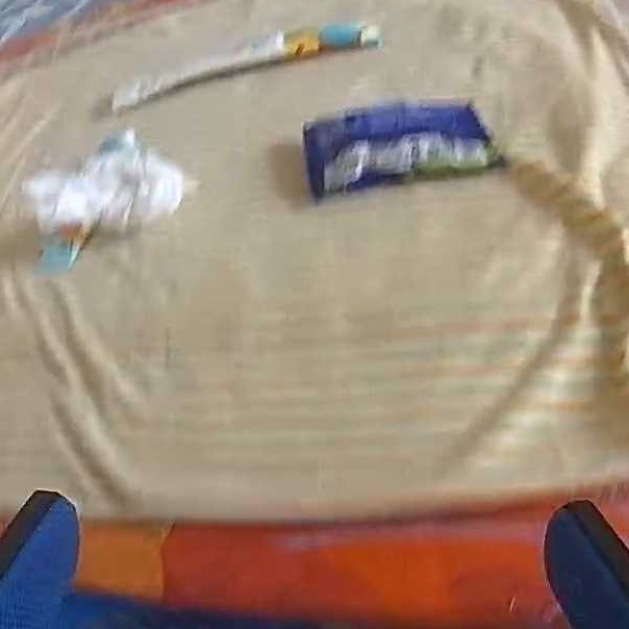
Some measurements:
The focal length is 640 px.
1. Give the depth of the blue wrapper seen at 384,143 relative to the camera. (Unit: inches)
It's roughly 11.1in from the lens.
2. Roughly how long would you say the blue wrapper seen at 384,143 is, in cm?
Estimated 8.7cm.
